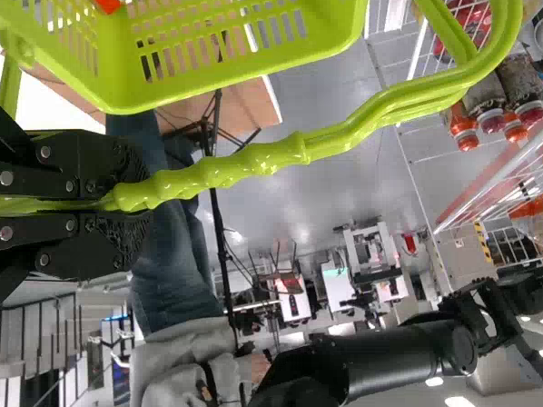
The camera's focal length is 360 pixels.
<question>Between the point at (135, 288) and the point at (114, 126), how far is it? Measure in metres.</question>
<answer>0.548 metres</answer>
<question>Estimate how far the point at (125, 96) lies from the point at (128, 68) in the physical scene. Measure in metres.</question>
<answer>0.031 metres</answer>
<question>The point at (123, 94) — depth? Measure in metres.</question>
<answer>0.351 metres</answer>
<question>Between the point at (85, 34) and the point at (128, 68), what's closest to the camera?</question>
<answer>the point at (85, 34)</answer>
